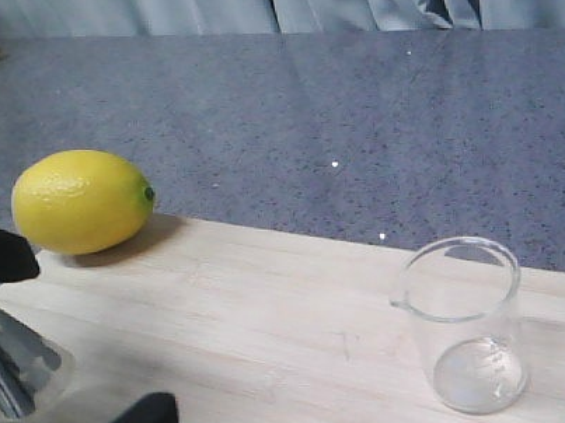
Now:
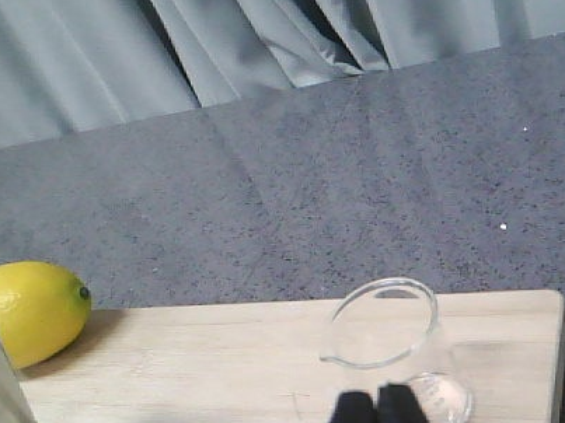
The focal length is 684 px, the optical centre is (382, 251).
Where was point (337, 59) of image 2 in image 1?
[429, 9]
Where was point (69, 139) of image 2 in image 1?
[143, 40]
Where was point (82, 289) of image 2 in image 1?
[147, 189]
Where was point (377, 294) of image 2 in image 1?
[456, 252]
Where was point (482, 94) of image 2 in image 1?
out of view
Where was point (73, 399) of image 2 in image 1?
[122, 295]
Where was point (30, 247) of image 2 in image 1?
[92, 139]
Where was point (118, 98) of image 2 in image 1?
[199, 8]
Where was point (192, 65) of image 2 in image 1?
out of view
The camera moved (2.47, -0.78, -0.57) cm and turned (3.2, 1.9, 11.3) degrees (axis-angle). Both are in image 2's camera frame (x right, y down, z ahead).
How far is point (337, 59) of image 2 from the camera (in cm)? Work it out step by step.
Same point in image 1: (429, 9)
Lens distortion: small
Corrected for the turn = (429, 9) rotated by (-3.2, -1.9, -11.3) degrees = (362, 49)
Shift in x = 362 - 337 = 25 px
Pixels from centre = 362 - 382 = -20 px
Depth = (focal length · move right - pixels from centre · move ahead) / shift = (684 · 2.47 - (-20) · (-0.57)) / 25 = (1689.48 - 11.4) / 25 = 1678.08 / 25 = 67.1 cm
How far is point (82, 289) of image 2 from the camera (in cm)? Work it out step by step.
Same point in image 1: (147, 189)
Lens distortion: small
Corrected for the turn = (147, 189) rotated by (-3.2, -1.9, -11.3) degrees = (118, 277)
Shift in x = 118 - 82 = 36 px
Pixels from centre = 118 - 382 = -264 px
Depth = (focal length · move right - pixels from centre · move ahead) / shift = (684 · 2.47 - (-264) · (-0.57)) / 36 = (1689.48 - 150.48) / 36 = 1539 / 36 = 42.8 cm
